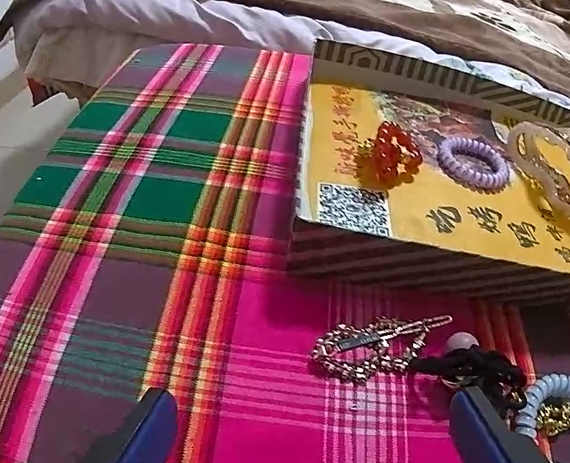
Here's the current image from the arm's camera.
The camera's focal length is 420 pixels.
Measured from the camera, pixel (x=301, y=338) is 6.7 in away.
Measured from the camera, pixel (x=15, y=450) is 4.6 in away.
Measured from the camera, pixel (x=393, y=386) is 6.2 in away.
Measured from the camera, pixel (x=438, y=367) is 6.0 in away.
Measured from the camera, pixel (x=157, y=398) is 4.1 in away.
